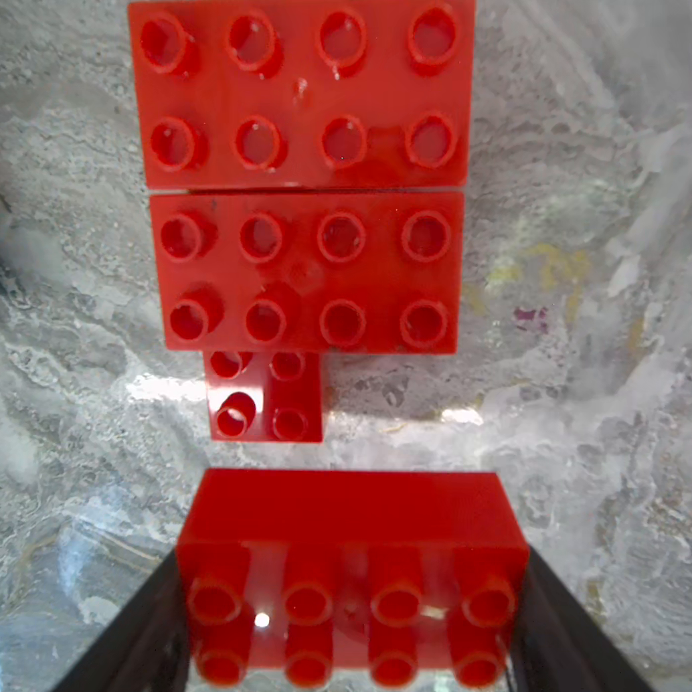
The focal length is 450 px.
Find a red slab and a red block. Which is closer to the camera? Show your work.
Red slab: pixel (262, 386), depth ≈ 12.0 cm
Red block: pixel (294, 91), depth ≈ 8.4 cm
Comparison: 8.4 < 12.0
Closer: red block
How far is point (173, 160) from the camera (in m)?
0.087
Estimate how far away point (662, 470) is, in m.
0.140
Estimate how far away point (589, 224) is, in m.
0.124
